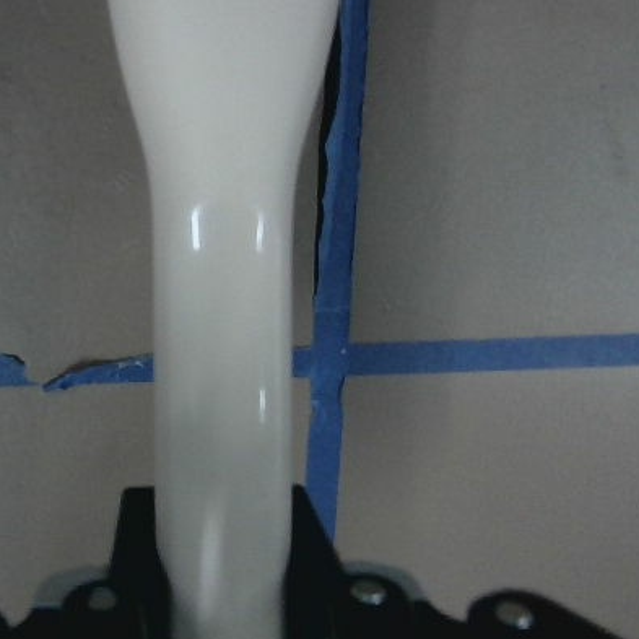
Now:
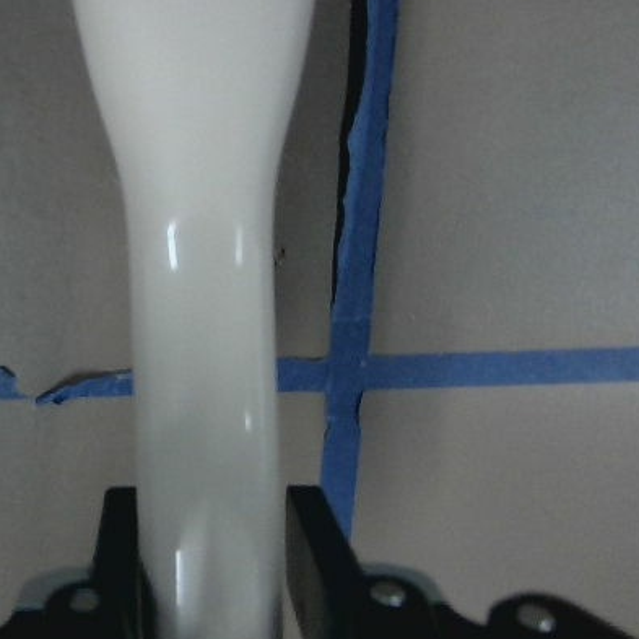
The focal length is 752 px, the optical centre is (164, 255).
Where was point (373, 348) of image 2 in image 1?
[352, 337]
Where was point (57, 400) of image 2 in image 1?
[64, 387]
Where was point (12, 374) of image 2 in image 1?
[22, 362]
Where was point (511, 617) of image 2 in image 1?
on the gripper
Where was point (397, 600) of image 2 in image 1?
on the gripper
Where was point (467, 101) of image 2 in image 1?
[432, 111]
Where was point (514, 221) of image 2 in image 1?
[478, 220]
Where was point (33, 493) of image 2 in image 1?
[40, 475]
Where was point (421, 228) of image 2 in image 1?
[394, 226]
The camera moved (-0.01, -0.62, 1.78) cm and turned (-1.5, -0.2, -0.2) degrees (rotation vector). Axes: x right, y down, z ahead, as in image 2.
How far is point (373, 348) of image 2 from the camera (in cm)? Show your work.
In image 1: (352, 337)
Lens distortion: small
With the camera's turn undone = (352, 337) rotated by (1.5, 0.2, 0.2) degrees = (354, 318)
Shift in y = 318 - 348 = -30 px
Pixels from centre = 318 - 255 = 63 px
Depth = (focal length * move down - pixels from centre * move ahead) / shift = (752 * (-0.62) - 63 * 1.78) / (-30) = (-466.24 - 112.14) / (-30) = -578.38 / (-30) = 19.3 cm
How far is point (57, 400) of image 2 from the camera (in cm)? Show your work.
In image 1: (64, 387)
Lens distortion: small
With the camera's turn undone = (64, 387) rotated by (1.5, 0.2, 0.2) degrees = (67, 366)
Shift in y = 366 - 400 = -34 px
Pixels from centre = 366 - 255 = 111 px
Depth = (focal length * move down - pixels from centre * move ahead) / shift = (752 * (-0.62) - 111 * 1.78) / (-34) = (-466.24 - 197.58) / (-34) = -663.82 / (-34) = 19.5 cm
